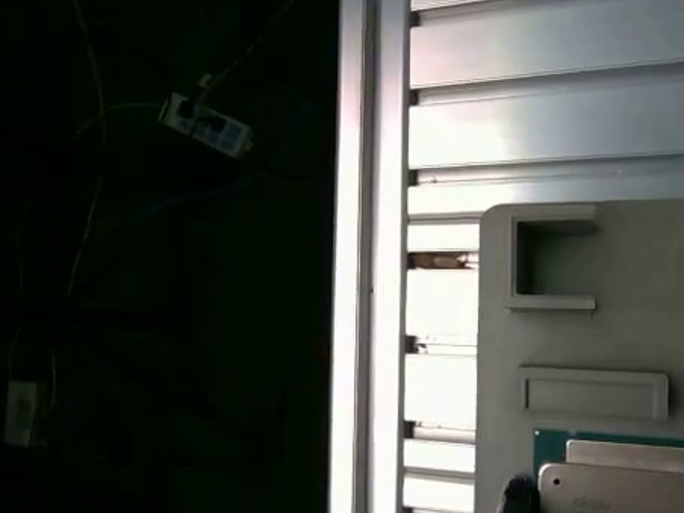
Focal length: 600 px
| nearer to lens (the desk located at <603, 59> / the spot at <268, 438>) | the desk located at <603, 59> |
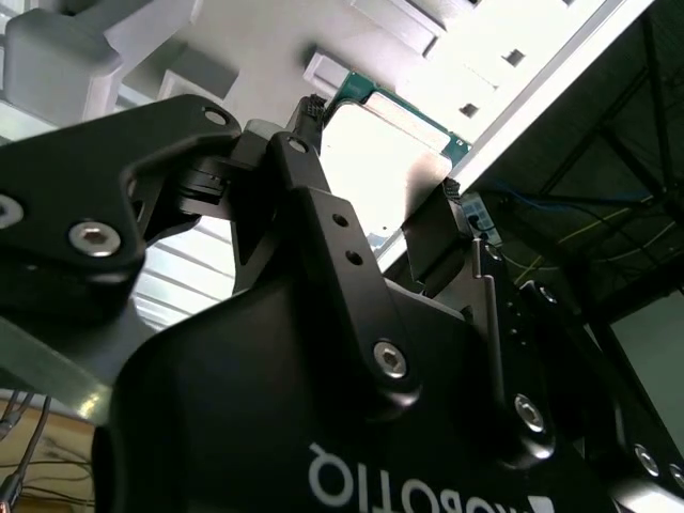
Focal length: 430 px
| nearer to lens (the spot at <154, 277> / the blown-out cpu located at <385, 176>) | the blown-out cpu located at <385, 176> |
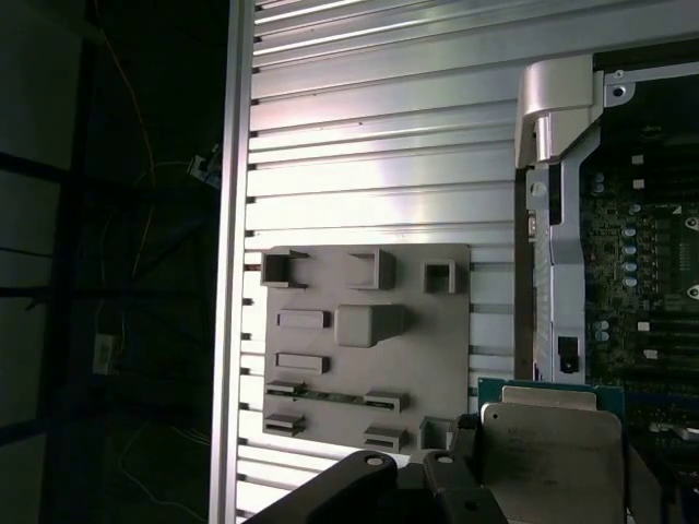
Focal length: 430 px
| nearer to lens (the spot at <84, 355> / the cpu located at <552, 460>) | the cpu located at <552, 460> |
